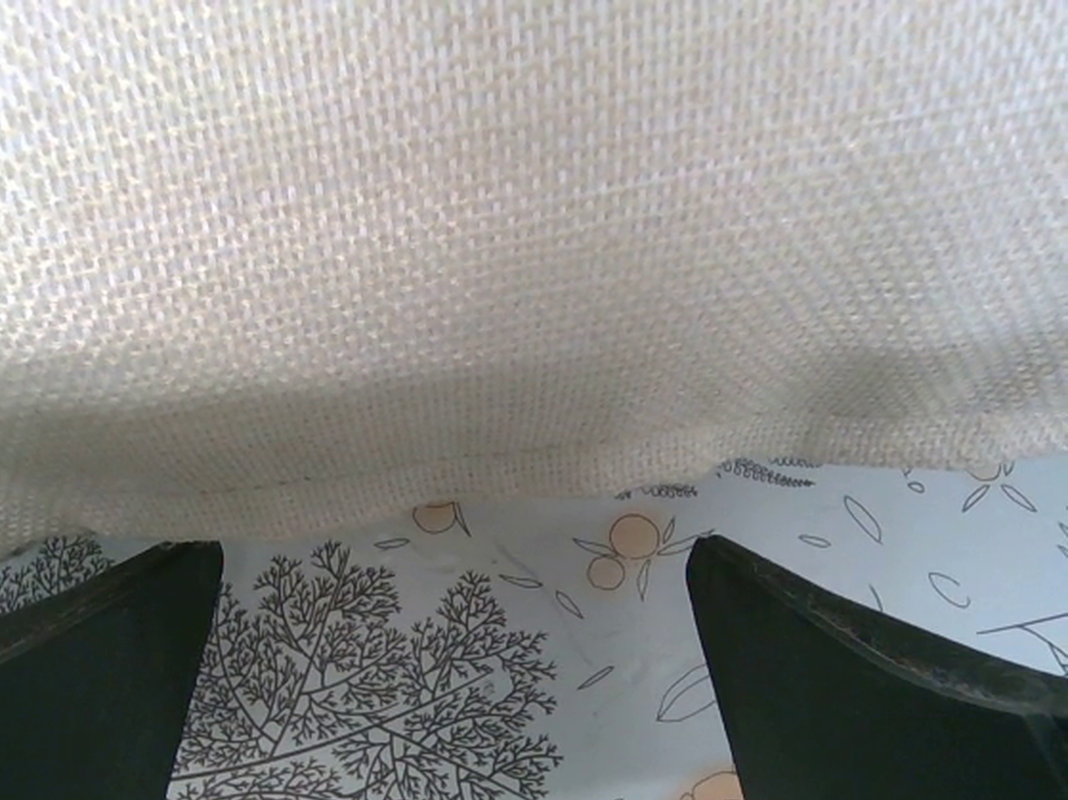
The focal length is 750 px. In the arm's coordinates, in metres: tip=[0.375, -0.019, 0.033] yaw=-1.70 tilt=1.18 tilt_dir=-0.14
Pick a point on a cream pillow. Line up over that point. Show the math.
Cream pillow: pixel (457, 230)
Spot straight below the gripper: (451, 551)
Error right in the image ≈ 0.001 m
Error up in the image ≈ 0.017 m
Image right, in the arm's axes = (cos(yaw), sin(yaw)) = (cos(-1.70), sin(-1.70)) = (-0.129, -0.992)
Image up, in the arm's axes = (-sin(yaw), cos(yaw)) = (0.992, -0.129)
Move = error right × image right + error up × image up = 0.001 × (-0.129, -0.992) + 0.017 × (0.992, -0.129) = (0.017, -0.003) m
New position = tip + move = (0.375, -0.019) + (0.017, -0.003) = (0.392, -0.022) m
Distance to move = √(0.017² + (-0.003)²) = 0.017 m
Already lined up (within 0.02 m)? 0.017 < 0.02, so yes
